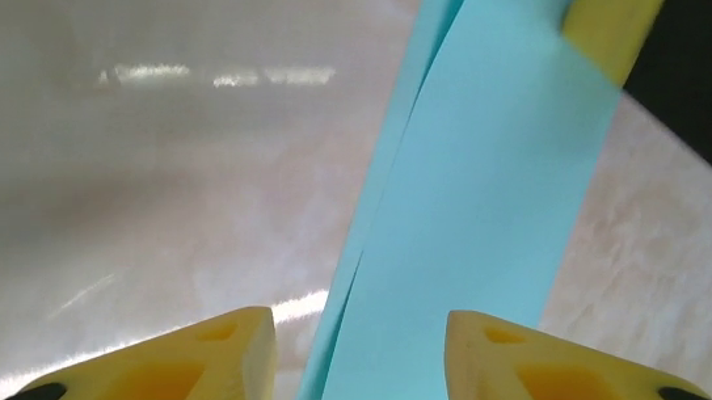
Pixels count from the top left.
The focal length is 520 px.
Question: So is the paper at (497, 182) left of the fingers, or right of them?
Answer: Right.

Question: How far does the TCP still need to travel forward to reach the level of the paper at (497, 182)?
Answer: 8.3 cm.

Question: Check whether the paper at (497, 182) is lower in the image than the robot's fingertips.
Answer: No.

